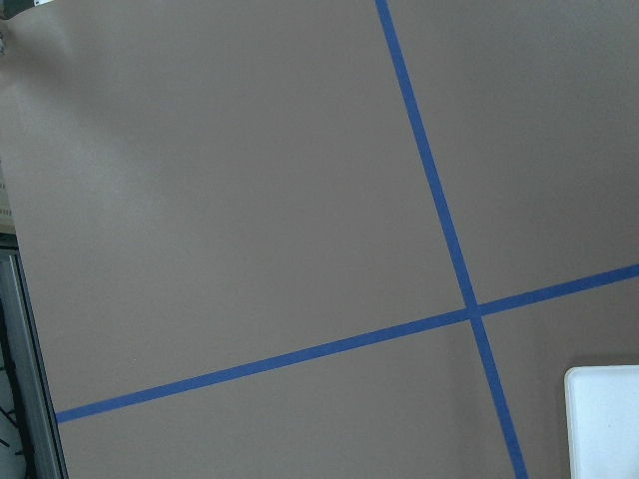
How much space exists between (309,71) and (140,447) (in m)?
0.381

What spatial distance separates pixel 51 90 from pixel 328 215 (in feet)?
1.004

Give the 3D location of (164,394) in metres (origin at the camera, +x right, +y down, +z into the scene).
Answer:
(-0.143, 0.140, 0.427)

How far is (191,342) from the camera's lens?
0.427 metres

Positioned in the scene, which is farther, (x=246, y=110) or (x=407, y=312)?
(x=246, y=110)

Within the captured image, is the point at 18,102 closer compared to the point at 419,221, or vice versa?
the point at 419,221

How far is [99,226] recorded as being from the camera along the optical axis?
1.459 feet

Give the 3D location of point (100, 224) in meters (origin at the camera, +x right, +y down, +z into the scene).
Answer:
(-0.210, -0.017, 0.445)

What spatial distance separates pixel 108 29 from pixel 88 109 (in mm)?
82

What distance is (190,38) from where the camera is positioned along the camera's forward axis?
448 mm

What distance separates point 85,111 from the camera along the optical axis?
45.5 centimetres

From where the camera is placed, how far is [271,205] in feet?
1.402

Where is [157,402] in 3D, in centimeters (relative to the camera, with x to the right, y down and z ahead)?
(-15.0, 14.8, 42.7)

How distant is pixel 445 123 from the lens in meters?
0.414

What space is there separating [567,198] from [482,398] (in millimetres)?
186

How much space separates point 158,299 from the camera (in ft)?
1.422

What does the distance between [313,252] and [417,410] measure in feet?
0.539

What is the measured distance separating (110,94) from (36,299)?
8.34 inches

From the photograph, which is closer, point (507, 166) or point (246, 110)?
point (507, 166)

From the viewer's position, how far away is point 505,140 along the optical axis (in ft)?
1.334

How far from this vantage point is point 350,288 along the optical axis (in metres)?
0.414
